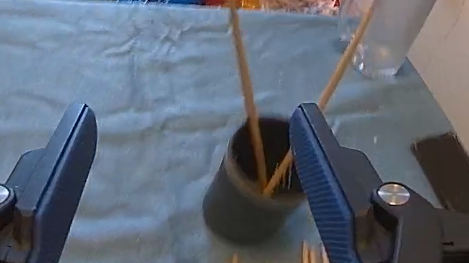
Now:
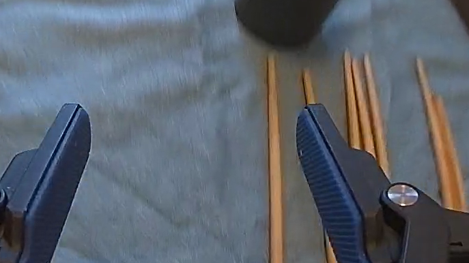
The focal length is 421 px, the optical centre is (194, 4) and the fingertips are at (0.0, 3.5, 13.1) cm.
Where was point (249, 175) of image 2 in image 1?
out of view
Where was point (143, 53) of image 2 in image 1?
[123, 261]
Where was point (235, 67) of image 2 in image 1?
out of view
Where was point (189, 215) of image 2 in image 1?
out of view
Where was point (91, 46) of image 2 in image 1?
[78, 257]
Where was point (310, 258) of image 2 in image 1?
out of view
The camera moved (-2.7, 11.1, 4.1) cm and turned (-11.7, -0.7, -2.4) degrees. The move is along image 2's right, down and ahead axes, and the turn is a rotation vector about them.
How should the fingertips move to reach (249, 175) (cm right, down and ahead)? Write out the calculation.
In image 1: out of view, so can't triangulate
Depth ≈ 24.5 cm
Right of the camera ≈ 3.4 cm
Down from the camera ≈ 10.7 cm
From the fingertips = (right, down, depth) - fingertips = (3.4, 10.7, 24.5) - (0.0, 3.5, 13.1) = (3.4, 7.2, 11.4) cm
Between the fingers? no
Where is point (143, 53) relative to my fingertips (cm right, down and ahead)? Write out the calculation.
In image 1: (123, 261)
Lens distortion: too large to triangulate
Depth ≈ 29.2 cm
Right of the camera = (x - centre x) × depth / focal length = (143 - 194) × 29.2 / 421 = -3.5 cm
Down from the camera = (y - centre y) × depth / focal length = (53 - 4) × 29.2 / 421 = 3.4 cm
From the fingertips = (right, down, depth) - fingertips = (-3.5, 3.4, 29.2) - (0.0, 3.5, 13.1) = (-3.5, -0.1, 16.1) cm
Between the fingers? no
